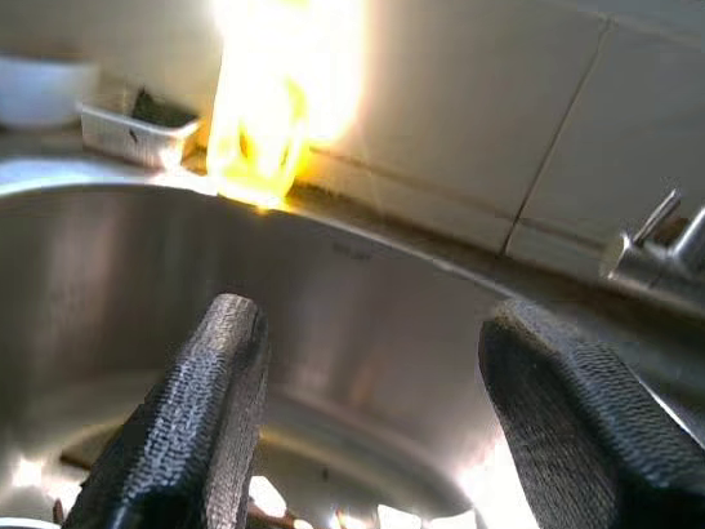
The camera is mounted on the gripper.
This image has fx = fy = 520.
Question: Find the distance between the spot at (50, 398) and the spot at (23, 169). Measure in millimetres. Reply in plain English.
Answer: Straight-line distance, the spot at (50, 398) to the spot at (23, 169): 169 mm.

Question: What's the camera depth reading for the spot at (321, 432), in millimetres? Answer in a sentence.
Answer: The distance between the lens and the spot at (321, 432) is 464 mm.

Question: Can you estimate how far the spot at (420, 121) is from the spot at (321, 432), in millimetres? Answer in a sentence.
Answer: A string stretched from the spot at (321, 432) to the spot at (420, 121) would measure 280 mm.

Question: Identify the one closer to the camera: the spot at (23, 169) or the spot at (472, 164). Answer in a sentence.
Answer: Weighing the spot at (23, 169) against the spot at (472, 164) for camera distance, the nearer is the spot at (23, 169).

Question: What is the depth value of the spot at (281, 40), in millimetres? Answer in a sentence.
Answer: The range from the camera to the spot at (281, 40) is 412 mm.

